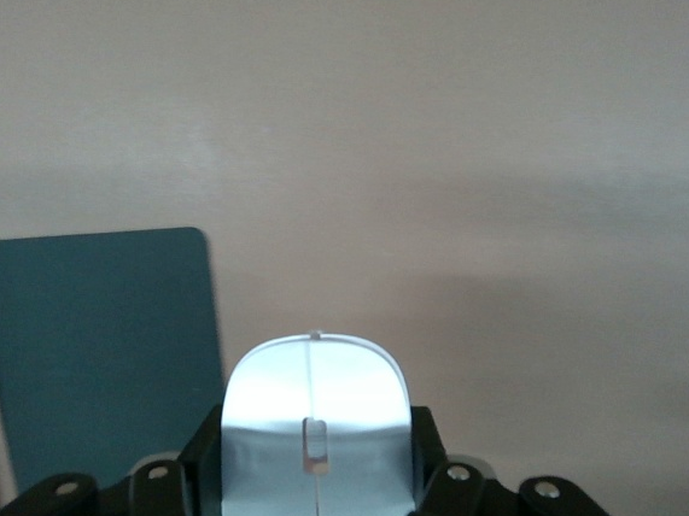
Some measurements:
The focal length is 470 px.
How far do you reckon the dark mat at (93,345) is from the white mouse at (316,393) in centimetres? 23.6 cm
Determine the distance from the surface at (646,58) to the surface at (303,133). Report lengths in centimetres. 19.6 cm
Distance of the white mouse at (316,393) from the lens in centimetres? 12.9 cm
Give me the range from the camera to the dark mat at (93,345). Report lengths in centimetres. 30.5 cm
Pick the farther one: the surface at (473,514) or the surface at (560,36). The surface at (560,36)
